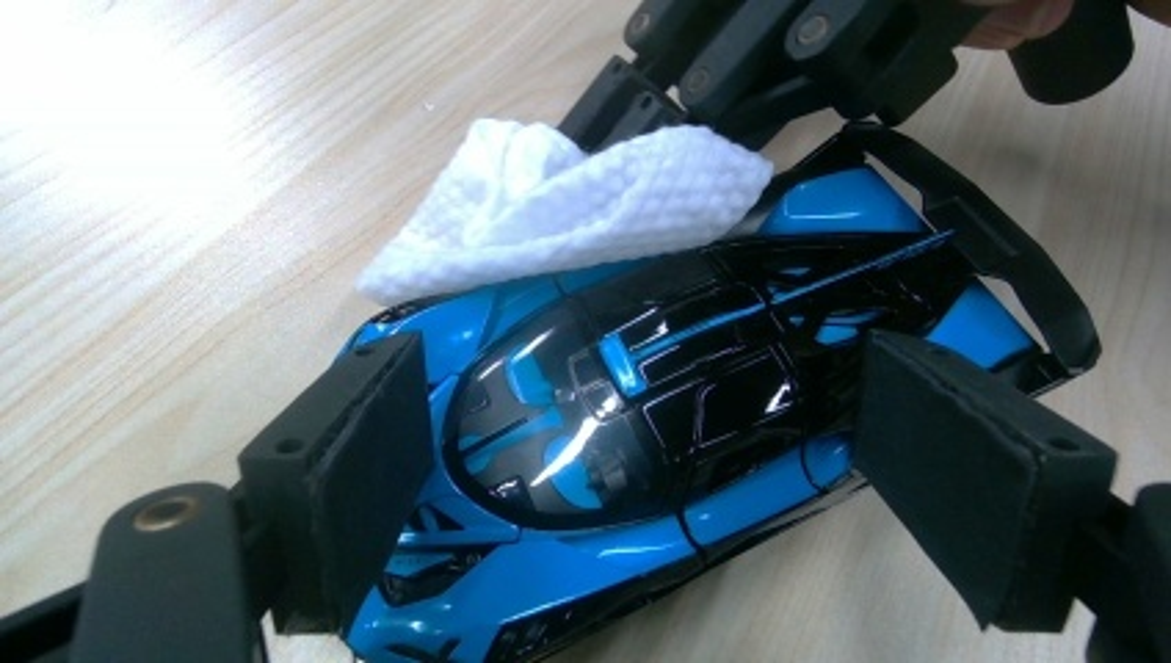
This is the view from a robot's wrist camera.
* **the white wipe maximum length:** 6.9 centimetres.
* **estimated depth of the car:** 9.9 centimetres.
